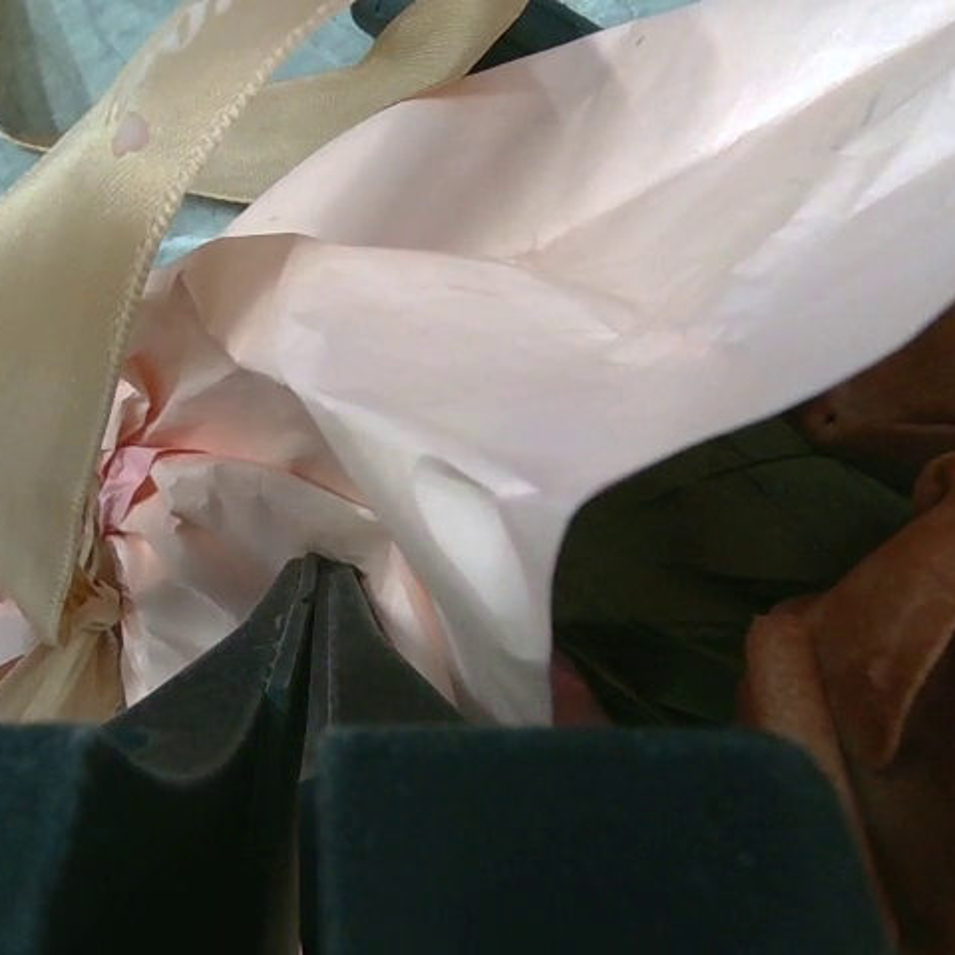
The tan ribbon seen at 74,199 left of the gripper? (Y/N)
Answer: Y
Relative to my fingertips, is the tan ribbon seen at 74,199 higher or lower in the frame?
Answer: higher
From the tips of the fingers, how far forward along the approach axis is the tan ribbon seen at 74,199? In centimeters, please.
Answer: 1.0 cm
